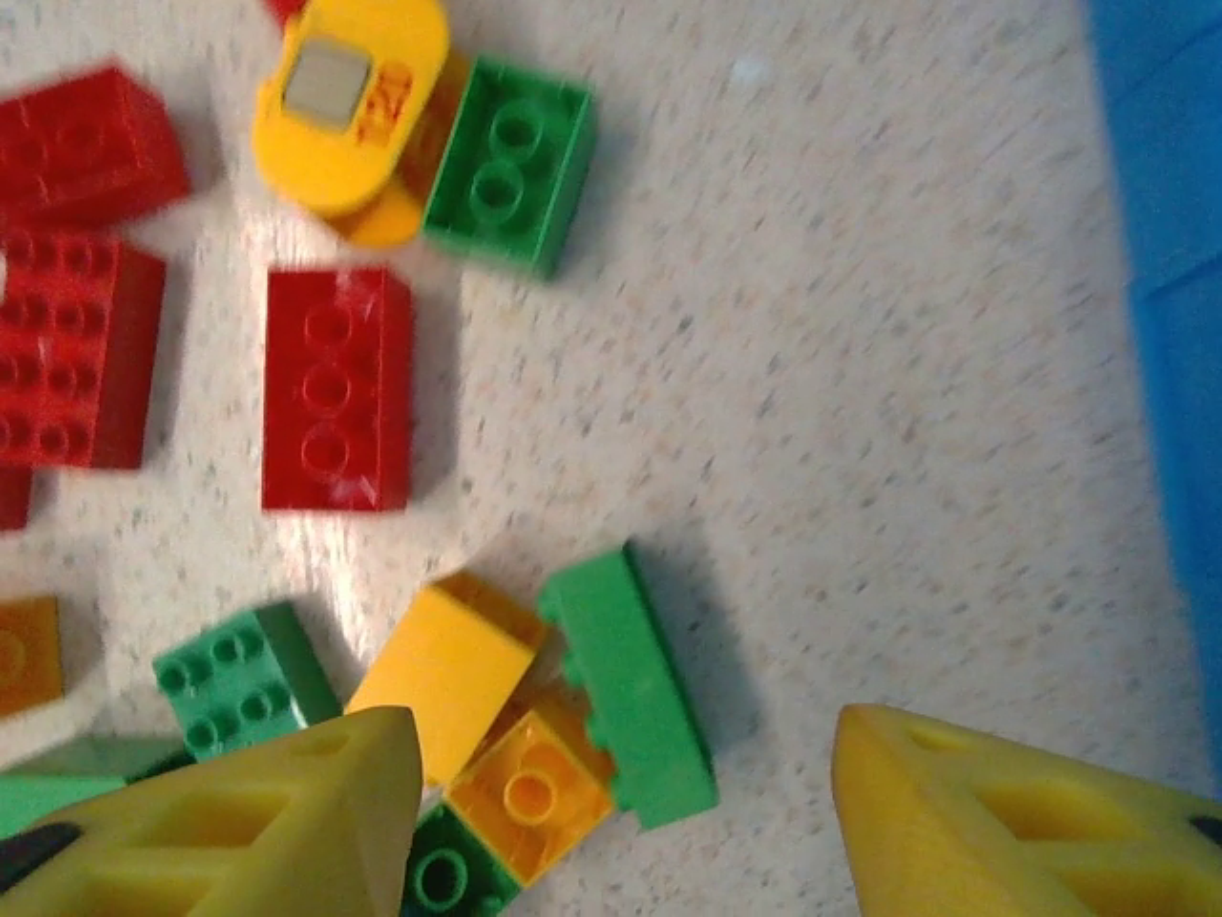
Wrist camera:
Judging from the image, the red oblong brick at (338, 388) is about 6.1 centimeters long.
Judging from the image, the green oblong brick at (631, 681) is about 6.3 centimeters long.
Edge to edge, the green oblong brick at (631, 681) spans 2.1 centimeters.
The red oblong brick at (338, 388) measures 3.6 centimeters across.
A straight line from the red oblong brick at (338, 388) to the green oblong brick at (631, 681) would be 10.3 centimeters long.
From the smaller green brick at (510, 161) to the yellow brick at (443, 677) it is 12.7 centimeters.
